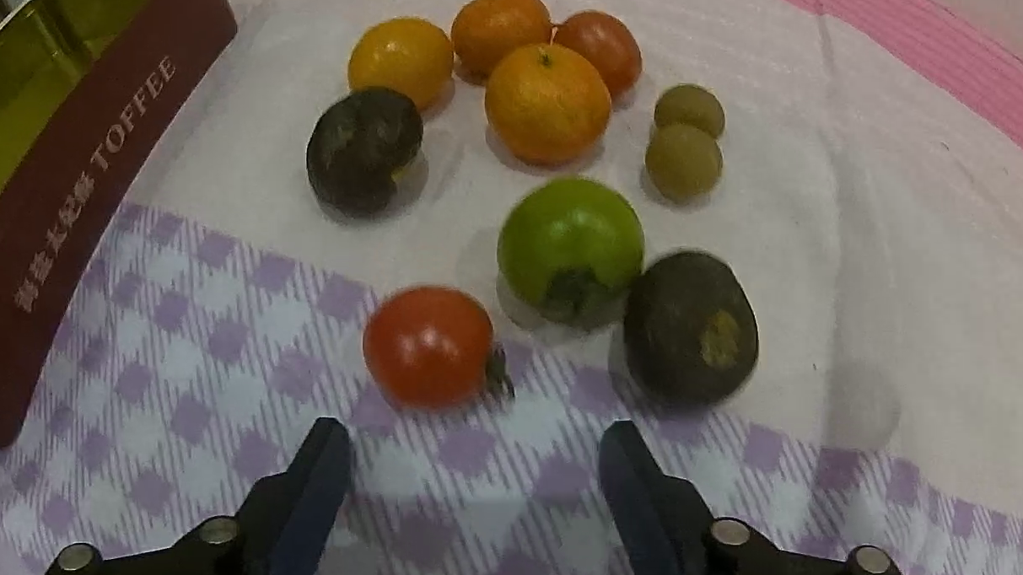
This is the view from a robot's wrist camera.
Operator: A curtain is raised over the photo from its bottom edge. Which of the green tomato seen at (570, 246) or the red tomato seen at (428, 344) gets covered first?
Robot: the red tomato
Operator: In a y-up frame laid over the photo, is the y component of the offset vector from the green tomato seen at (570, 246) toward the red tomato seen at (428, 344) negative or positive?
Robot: negative
